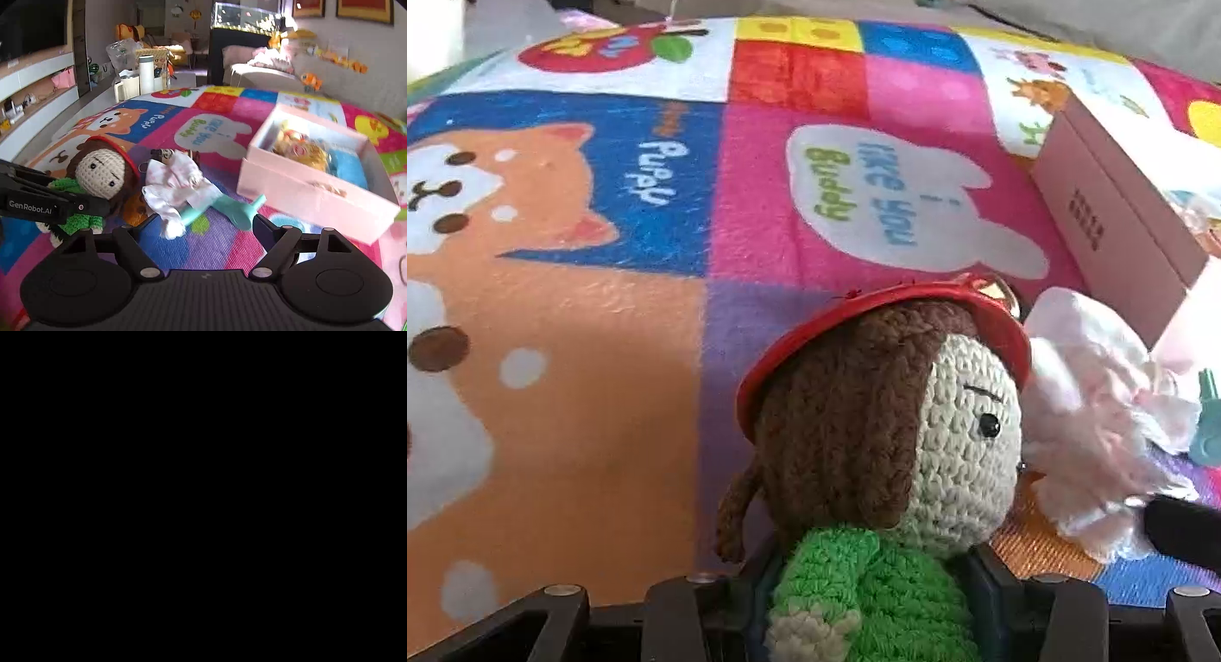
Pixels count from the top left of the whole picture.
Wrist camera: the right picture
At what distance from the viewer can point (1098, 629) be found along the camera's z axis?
7.5cm

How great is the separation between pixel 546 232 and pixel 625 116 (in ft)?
0.411

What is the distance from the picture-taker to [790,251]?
0.915 feet

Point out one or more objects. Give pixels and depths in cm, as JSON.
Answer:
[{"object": "crocheted doll", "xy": [897, 481], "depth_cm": 11.2}, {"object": "pale pink dress", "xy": [1104, 429], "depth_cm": 17.4}, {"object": "open pink box", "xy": [1122, 230], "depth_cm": 28.6}, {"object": "bright patchwork play mat", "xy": [543, 272], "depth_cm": 23.3}]

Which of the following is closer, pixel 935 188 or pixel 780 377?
pixel 780 377

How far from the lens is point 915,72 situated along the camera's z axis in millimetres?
468

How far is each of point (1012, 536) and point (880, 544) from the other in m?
0.091

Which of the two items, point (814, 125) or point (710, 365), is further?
point (814, 125)

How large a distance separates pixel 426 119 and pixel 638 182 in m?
0.166

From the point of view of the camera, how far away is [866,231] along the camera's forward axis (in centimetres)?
30.4

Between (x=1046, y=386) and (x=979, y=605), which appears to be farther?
(x=1046, y=386)

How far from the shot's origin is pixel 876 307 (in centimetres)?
13.0

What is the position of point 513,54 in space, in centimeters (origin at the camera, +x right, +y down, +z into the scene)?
(-22.7, -21.0, 41.6)

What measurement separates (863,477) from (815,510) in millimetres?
11

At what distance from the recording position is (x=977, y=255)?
0.309 metres

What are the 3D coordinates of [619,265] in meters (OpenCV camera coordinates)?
(-0.077, -0.026, 0.247)

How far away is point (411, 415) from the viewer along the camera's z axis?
170mm

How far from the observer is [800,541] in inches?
4.46
